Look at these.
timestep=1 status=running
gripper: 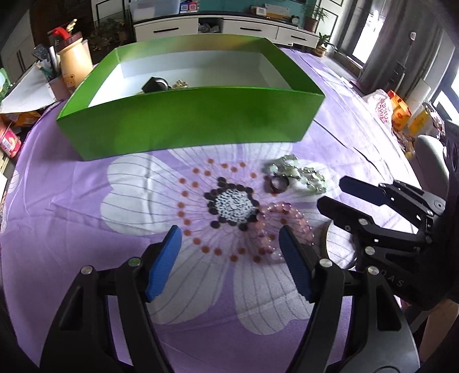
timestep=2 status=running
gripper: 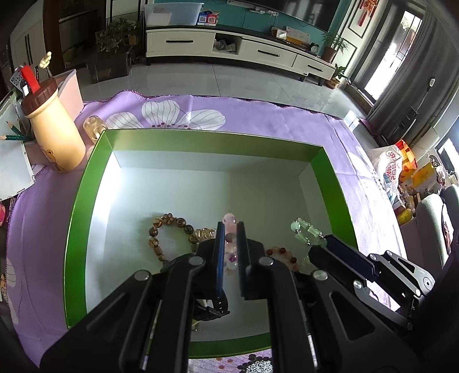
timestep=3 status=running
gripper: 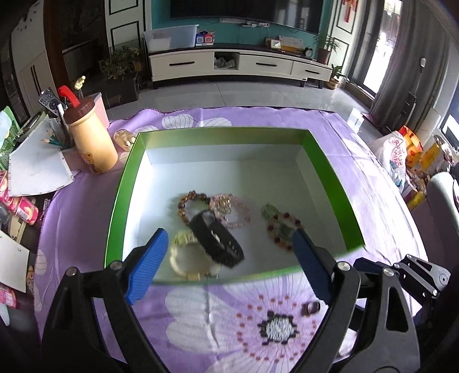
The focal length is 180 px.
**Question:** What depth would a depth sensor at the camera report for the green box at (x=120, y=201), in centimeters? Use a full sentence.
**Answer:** The distance between the camera and the green box at (x=120, y=201) comes out to 17.5 cm.

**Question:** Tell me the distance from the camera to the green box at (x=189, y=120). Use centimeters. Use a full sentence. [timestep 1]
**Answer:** The z-distance from the camera to the green box at (x=189, y=120) is 15.0 cm.

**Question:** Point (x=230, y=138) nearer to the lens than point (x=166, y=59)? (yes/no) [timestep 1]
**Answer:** Yes

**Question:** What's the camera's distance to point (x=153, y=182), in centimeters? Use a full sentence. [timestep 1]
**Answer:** The distance between the camera and point (x=153, y=182) comes out to 16.0 cm.

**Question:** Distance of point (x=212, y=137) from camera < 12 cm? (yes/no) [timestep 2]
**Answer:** No

